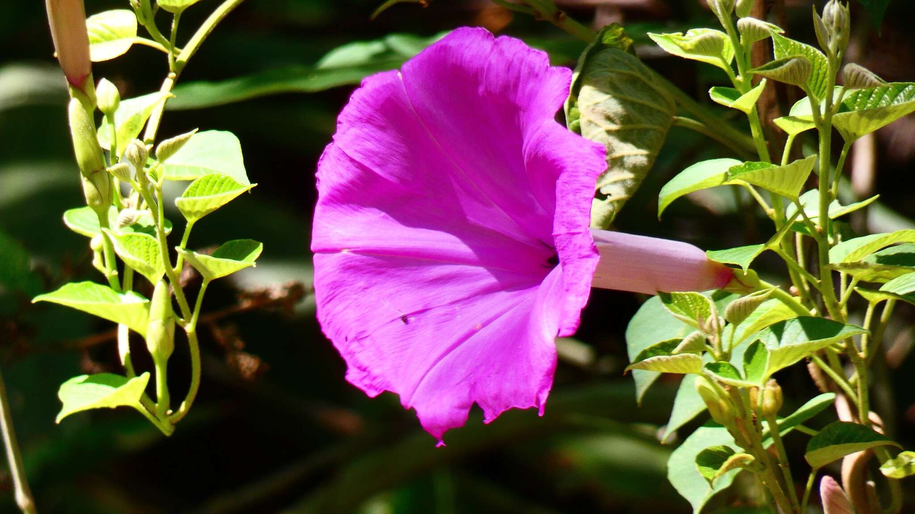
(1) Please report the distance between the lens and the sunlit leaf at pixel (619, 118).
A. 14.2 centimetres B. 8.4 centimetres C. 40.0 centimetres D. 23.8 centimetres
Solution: D.
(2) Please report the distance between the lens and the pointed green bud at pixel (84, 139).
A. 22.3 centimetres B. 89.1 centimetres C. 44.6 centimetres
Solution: A.
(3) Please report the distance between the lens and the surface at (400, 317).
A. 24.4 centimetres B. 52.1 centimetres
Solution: A.
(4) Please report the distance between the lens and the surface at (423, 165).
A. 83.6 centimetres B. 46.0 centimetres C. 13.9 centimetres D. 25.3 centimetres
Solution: D.
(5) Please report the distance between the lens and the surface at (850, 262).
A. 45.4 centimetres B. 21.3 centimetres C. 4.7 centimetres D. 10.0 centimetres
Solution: B.
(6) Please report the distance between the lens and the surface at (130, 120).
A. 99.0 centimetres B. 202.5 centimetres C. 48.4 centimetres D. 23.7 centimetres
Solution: D.
